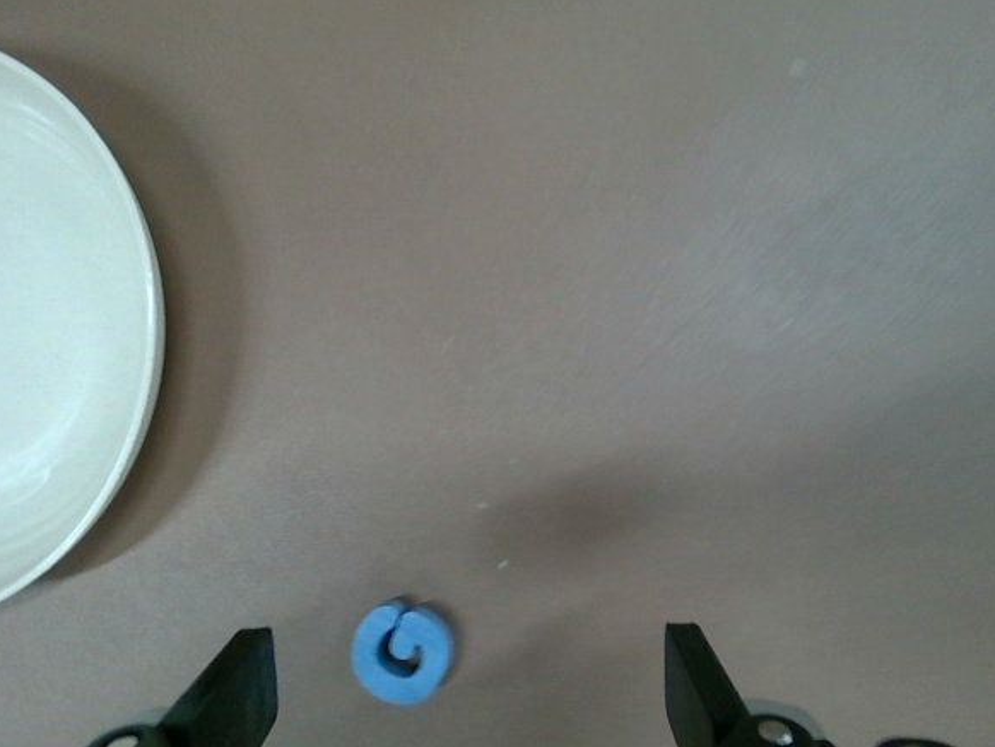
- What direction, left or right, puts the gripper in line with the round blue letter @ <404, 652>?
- left
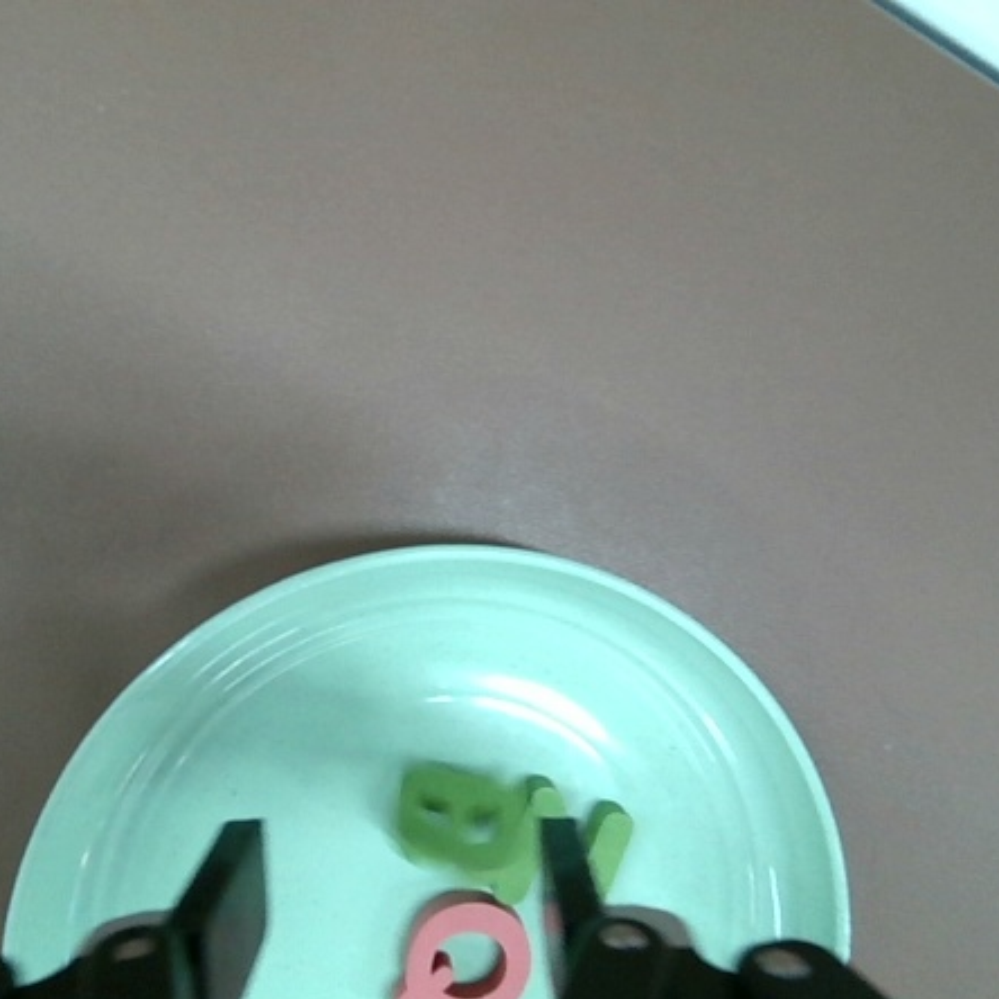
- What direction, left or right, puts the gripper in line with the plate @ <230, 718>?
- left
